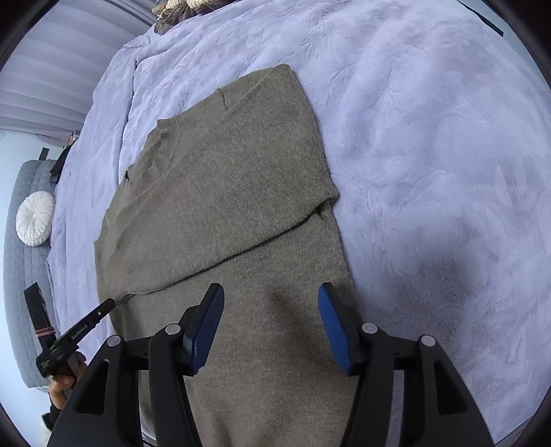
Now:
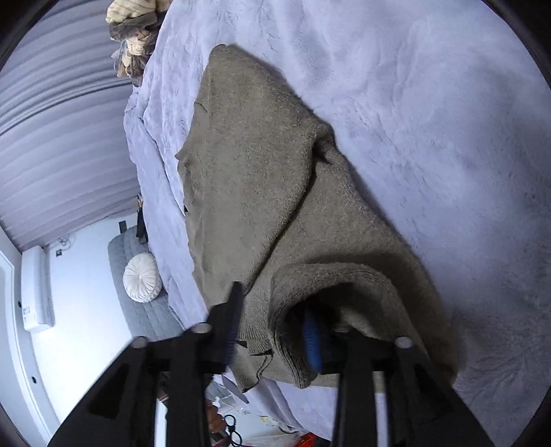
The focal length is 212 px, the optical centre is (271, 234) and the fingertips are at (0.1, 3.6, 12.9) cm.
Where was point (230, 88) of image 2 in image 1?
[270, 106]
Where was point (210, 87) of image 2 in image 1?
[251, 90]
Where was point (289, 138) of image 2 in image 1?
[307, 184]
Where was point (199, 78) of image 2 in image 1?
[237, 72]
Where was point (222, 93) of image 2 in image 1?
[259, 104]
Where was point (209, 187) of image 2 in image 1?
[179, 172]
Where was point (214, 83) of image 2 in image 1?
[258, 90]
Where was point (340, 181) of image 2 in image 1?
[332, 237]
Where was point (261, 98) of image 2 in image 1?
[299, 137]
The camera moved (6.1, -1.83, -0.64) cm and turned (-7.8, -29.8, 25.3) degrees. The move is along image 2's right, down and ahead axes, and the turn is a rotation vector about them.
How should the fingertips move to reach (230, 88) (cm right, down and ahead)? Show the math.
Same point in image 1: (270, 106)
Lens distortion: large, but it has little effect on this depth
Without the rotation = (270, 106) rotated by (7.8, 29.8, -25.3) degrees = (316, 42)
Parallax in x = 316 - 230 = 86 px
Pixels from centre = 316 - 271 = 45 px
Depth = (focal length · move right - pixels from centre · move ahead) / parallax = (212 · 6.1 - 45 · (-0.64)) / 86 = (1293.2 - (-28.8)) / 86 = 1322 / 86 = 15.4 cm
Right of the camera ≈ -3.6 cm
Down from the camera ≈ -13.0 cm
Offset = (right, down, depth) - fingertips = (-3.6, -13.0, 15.4) - (0.1, 3.6, 12.9) = (-3.7, -16.6, 2.5) cm
Would closing now pinch that exact spot? no
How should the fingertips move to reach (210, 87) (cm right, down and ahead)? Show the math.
Same point in image 1: (251, 90)
Lens distortion: large, but it has little effect on this depth
Without the rotation = (251, 90) rotated by (7.8, 29.8, -25.3) degrees = (289, 43)
Parallax in x = 289 - 210 = 79 px
Pixels from centre = 289 - 271 = 18 px
Depth = (focal length · move right - pixels from centre · move ahead) / parallax = (212 · 6.1 - 18 · (-0.64)) / 79 = (1293.2 - (-11.52)) / 79 = 1304.72 / 79 = 16.5 cm
Right of the camera ≈ -6.0 cm
Down from the camera ≈ -14.4 cm
Offset = (right, down, depth) - fingertips = (-6.0, -14.4, 16.5) - (0.1, 3.6, 12.9) = (-6.1, -18.0, 3.6) cm
Would closing now pinch that exact spot? no
